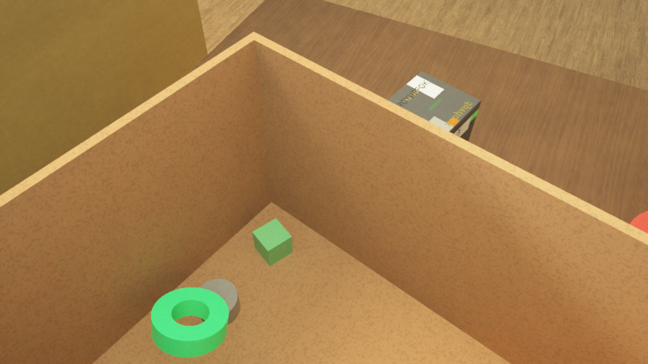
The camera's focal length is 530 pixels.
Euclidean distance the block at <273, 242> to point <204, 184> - 9.7 centimeters
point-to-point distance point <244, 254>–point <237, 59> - 21.6 centimeters
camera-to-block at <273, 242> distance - 53.0 centimeters
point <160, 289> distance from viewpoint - 50.7 centimeters
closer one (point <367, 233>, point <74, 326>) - point <74, 326>
